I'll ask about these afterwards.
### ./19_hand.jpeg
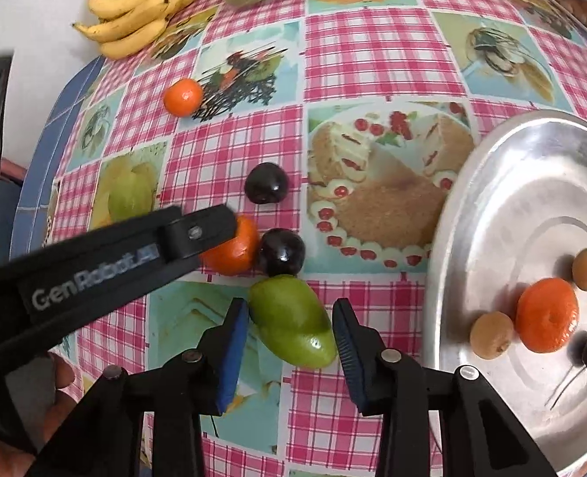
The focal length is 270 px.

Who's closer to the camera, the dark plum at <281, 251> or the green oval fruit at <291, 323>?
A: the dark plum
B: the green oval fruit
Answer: B
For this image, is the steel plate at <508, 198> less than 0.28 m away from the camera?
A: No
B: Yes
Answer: B
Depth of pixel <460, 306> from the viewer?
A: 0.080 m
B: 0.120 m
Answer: B
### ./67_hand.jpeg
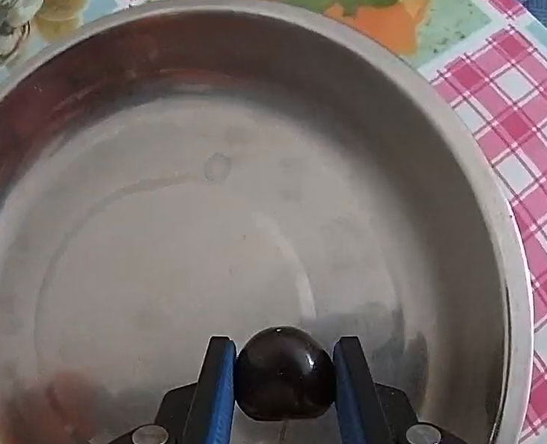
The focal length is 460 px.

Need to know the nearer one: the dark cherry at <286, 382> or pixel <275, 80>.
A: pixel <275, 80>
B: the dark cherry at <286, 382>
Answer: B
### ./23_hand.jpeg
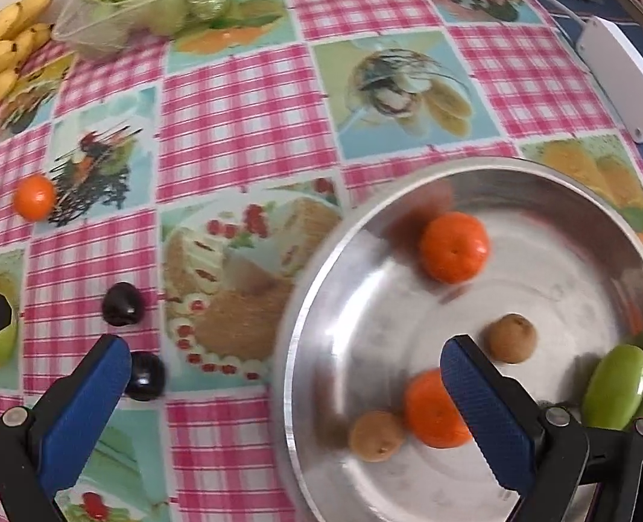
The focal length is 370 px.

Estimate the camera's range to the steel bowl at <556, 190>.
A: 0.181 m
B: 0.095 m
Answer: A
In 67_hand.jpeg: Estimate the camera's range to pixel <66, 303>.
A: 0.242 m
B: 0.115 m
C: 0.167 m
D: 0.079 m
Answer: C
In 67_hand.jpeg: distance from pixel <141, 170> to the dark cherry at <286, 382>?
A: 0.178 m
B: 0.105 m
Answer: B
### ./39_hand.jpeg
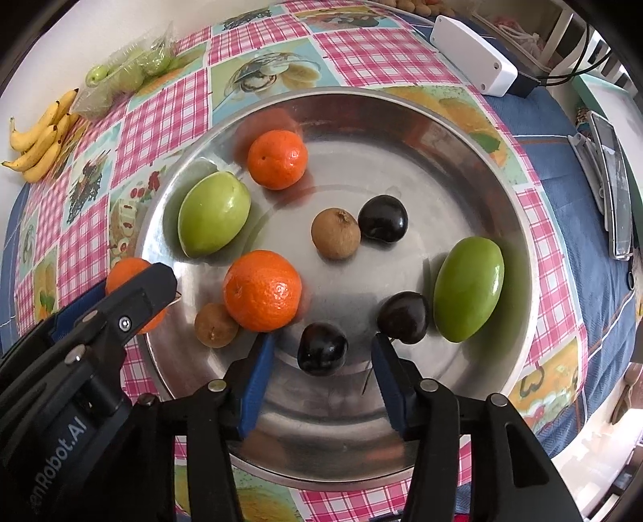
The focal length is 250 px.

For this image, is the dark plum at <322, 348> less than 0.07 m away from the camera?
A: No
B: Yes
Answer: A
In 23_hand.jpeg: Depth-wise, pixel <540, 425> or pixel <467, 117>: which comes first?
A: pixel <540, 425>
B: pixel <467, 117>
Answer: A
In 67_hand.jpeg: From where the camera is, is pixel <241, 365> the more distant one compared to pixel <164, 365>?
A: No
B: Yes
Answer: A
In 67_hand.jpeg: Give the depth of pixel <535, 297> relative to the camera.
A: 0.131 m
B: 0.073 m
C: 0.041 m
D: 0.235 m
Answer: A
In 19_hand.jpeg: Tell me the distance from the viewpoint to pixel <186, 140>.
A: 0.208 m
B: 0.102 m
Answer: A
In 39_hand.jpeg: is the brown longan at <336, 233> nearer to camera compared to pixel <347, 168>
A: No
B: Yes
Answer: B
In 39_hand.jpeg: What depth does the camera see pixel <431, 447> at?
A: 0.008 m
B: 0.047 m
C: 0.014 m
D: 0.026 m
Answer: B
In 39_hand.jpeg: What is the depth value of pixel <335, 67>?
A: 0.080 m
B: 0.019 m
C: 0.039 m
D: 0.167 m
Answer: D
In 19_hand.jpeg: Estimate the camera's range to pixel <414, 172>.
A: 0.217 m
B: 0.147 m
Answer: B
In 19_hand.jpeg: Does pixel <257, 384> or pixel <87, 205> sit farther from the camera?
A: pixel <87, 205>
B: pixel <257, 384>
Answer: A
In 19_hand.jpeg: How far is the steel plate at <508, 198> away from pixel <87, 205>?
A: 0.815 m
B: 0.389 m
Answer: B
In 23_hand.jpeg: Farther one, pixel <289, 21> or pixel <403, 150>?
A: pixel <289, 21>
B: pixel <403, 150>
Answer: A
